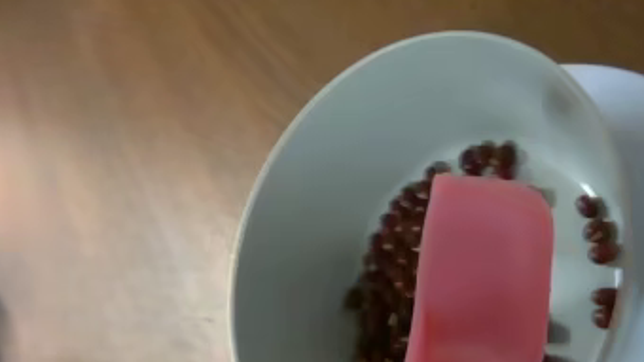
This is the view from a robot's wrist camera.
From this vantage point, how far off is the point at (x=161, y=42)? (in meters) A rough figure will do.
Roughly 0.47 meters from the viewpoint.
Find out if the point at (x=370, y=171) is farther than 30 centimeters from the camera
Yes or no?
No
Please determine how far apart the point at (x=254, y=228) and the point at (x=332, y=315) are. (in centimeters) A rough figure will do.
Straight line: 4 centimeters.
